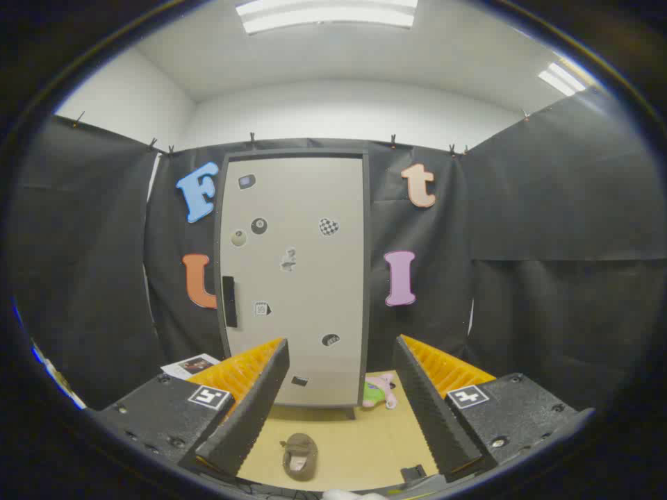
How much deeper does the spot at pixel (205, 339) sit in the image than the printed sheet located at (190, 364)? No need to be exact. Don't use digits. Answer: Twenty-three centimetres
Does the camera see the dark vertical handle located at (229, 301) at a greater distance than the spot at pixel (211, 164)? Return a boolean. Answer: False
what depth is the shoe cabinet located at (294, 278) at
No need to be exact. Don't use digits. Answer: Fifty-five centimetres
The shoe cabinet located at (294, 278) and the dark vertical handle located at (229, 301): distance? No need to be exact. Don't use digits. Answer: Nineteen centimetres
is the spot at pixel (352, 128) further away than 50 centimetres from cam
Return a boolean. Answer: True
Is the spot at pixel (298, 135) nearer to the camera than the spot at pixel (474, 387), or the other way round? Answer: The spot at pixel (474, 387)
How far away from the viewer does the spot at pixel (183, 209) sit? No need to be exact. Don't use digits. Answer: One hundred five centimetres
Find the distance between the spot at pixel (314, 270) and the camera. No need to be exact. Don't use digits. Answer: Fifty-five centimetres
